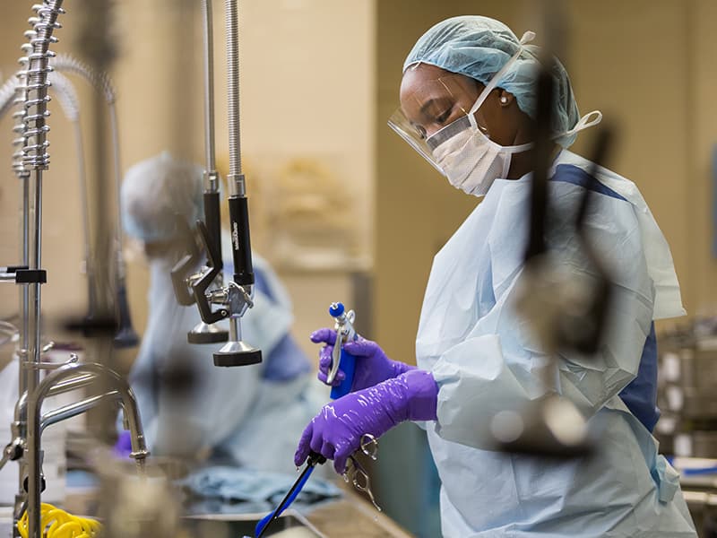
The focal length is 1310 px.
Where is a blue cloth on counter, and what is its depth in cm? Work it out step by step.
Position in the image: (254, 485)
Opposite edges: (180, 481), (340, 492)
Span in the image = √((340 - 180)² + (492 - 481)²) = 160 px
Physical span ≈ 30.1 cm
Distance = focal length · physical span / span in the image = 1310 · 30.1 / 160 = 246.4 cm
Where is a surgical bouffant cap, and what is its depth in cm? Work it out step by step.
Position in the image: (489, 56)
Opposite edges: (430, 30), (579, 114)
Span in the image = √((579 - 430)² + (114 - 30)²) = 171 px
Physical span ≈ 23.1 cm
Distance = focal length · physical span / span in the image = 1310 · 23.1 / 171 = 177.0 cm
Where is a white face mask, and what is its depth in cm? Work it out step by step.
Position in the image: (469, 139)
Opposite edges: (413, 148), (601, 114)
Span in the image = √((601 - 413)² + (148 - 114)²) = 191 px
Physical span ≈ 26.3 cm
Distance = focal length · physical span / span in the image = 1310 · 26.3 / 191 = 180.4 cm
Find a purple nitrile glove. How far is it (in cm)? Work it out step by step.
Position in the image: (367, 415)
Opposite edges: (294, 455), (436, 383)
Span in the image = √((436 - 294)² + (455 - 383)²) = 159 px
Physical span ≈ 20.0 cm
Distance = focal length · physical span / span in the image = 1310 · 20.0 / 159 = 164.8 cm
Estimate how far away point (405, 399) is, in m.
1.65
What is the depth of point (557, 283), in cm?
126.3
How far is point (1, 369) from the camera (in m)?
2.25
